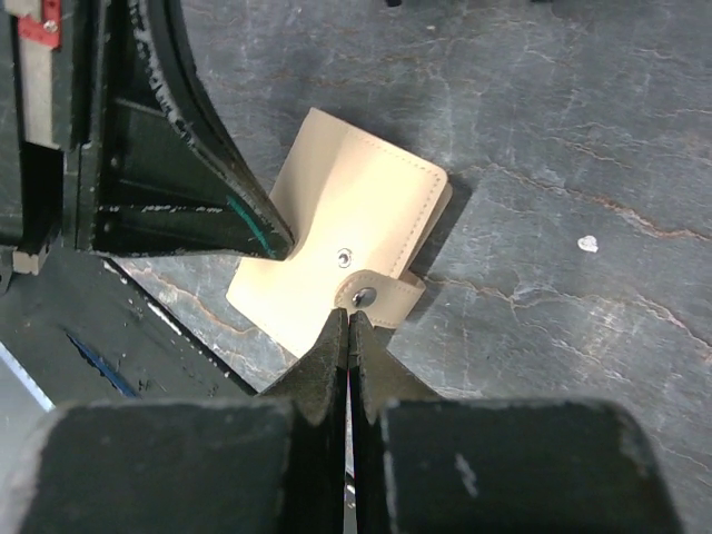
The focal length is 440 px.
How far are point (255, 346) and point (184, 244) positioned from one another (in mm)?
79

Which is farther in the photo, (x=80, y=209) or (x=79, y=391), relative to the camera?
(x=79, y=391)

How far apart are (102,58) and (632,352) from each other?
198mm

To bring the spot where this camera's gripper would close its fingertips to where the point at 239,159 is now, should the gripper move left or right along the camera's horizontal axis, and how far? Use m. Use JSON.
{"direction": "left", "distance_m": 0.043}

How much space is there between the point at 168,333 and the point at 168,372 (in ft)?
0.078

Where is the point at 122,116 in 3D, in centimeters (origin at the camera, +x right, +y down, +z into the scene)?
(-7.3, -4.8, 13.7)

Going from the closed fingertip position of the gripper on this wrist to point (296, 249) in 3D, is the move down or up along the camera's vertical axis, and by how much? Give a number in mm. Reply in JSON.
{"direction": "up", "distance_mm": 26}

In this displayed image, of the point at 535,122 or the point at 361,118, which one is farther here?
the point at 361,118

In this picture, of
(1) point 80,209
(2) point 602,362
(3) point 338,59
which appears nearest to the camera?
(1) point 80,209

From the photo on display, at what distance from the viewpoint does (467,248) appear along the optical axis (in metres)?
0.186

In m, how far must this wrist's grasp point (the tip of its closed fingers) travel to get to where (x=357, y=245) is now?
0.046

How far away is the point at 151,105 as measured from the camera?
5.17 inches

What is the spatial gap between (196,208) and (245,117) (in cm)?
8.7

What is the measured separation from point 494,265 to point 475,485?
0.528 feet

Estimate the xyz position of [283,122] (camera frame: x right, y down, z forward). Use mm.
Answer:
(-36, -74, 222)

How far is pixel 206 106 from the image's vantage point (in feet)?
0.512

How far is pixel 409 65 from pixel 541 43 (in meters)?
0.054

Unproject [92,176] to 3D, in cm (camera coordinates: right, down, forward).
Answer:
(-8.2, -2.9, 13.6)

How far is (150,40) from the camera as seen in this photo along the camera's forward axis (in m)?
0.112

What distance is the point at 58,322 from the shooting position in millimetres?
302

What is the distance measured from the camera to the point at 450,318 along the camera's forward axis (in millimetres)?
191

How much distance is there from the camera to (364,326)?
0.127 m

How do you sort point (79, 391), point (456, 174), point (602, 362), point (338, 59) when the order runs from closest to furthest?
point (602, 362)
point (456, 174)
point (338, 59)
point (79, 391)

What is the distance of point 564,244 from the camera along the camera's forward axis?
6.72 inches

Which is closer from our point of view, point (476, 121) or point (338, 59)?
point (476, 121)

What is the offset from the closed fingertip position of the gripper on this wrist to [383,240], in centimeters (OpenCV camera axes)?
(1.4, -2.9, 3.1)

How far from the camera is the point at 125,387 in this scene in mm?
278
